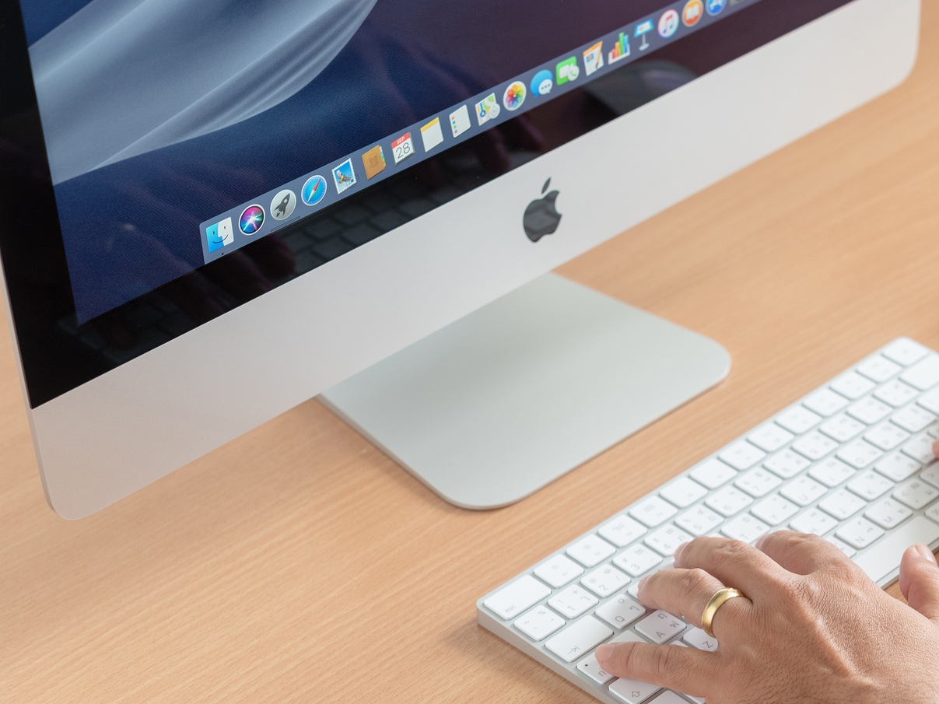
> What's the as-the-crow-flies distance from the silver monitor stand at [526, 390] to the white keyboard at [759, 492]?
12.9 centimetres
